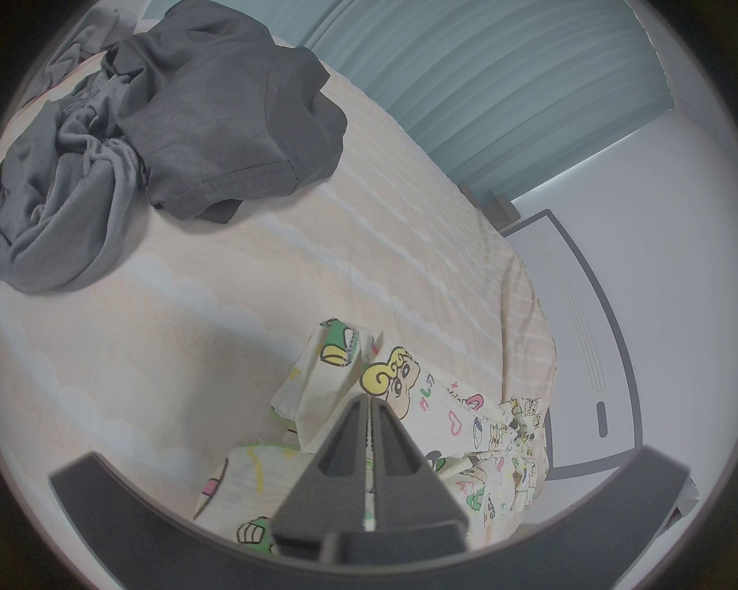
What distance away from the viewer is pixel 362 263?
181mm

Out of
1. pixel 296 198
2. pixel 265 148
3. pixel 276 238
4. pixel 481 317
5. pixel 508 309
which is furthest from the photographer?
pixel 508 309

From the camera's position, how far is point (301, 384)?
0.337 ft

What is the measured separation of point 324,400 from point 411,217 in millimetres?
294

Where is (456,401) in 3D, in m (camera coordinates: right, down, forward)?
(0.074, 0.089, 0.146)

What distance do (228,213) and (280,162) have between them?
0.05 m

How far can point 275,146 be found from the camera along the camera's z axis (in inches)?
4.02

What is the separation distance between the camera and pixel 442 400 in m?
0.13

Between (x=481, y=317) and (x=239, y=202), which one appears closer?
(x=239, y=202)

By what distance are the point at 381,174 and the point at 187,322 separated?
333 millimetres

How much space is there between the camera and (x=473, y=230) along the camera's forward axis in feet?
2.31

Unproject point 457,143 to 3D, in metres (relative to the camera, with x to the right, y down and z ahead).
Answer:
(0.594, -1.003, 1.055)

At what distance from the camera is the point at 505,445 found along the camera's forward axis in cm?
20.3

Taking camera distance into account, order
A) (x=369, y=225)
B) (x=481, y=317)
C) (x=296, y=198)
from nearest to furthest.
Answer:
(x=296, y=198)
(x=369, y=225)
(x=481, y=317)

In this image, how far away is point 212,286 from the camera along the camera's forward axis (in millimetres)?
92

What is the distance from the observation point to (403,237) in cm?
25.6

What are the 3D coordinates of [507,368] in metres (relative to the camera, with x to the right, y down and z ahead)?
(0.295, 0.155, 0.353)

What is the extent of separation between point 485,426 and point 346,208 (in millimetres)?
285

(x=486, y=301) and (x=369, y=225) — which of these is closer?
(x=369, y=225)

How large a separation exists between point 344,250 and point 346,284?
0.03m

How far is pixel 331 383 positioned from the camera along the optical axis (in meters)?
0.10

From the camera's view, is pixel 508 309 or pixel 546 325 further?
pixel 546 325

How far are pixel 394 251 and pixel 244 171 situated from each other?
6.70 inches
